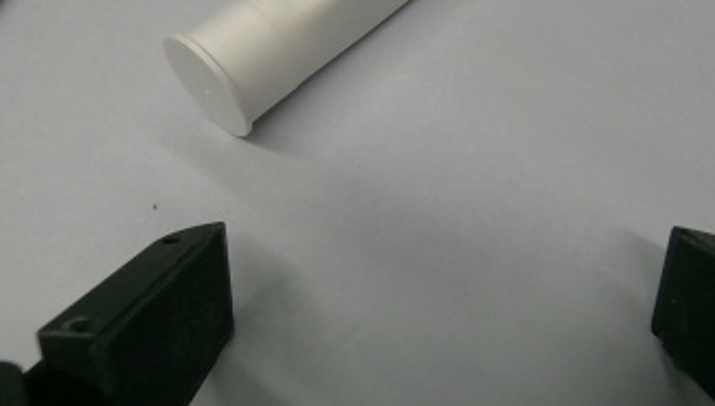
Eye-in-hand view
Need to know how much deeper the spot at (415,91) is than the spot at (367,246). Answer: 21 millimetres.
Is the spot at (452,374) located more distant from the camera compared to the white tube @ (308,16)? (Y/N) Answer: N.
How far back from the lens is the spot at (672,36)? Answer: 130 millimetres.
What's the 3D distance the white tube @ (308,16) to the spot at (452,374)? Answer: 86 millimetres.
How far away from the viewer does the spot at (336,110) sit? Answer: 125 millimetres.
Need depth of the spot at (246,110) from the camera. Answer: 110 millimetres.
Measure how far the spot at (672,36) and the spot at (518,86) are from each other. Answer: 50 millimetres.
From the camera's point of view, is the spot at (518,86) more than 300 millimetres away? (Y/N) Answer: N.
